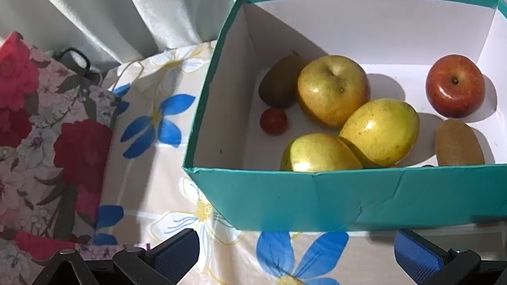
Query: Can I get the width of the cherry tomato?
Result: 2.7 centimeters
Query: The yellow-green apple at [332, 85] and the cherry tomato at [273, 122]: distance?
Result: 7.1 centimeters
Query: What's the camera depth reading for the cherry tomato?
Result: 29.9 centimeters
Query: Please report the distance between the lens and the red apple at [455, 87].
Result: 26.3 centimeters
